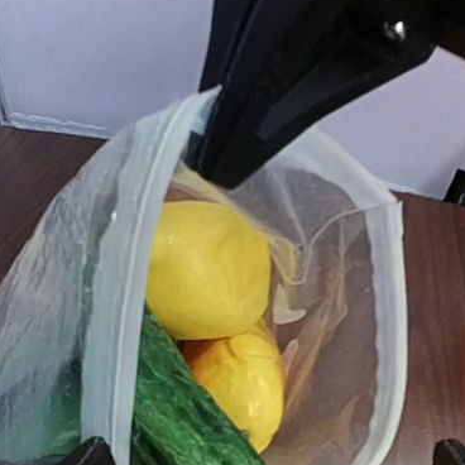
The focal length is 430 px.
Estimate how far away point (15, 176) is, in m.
0.45
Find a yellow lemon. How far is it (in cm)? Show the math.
Position in the image: (211, 262)
Endpoints: (204, 337), (215, 204)
Size in the image = √((215 - 204)² + (337 - 204)²) = 133 px
Physical size ≈ 5.9 cm
Distance = focal length · physical size / size in the image = 430 · 5.9 / 133 = 19.1 cm
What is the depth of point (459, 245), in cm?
43.1
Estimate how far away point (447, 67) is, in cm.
42.7
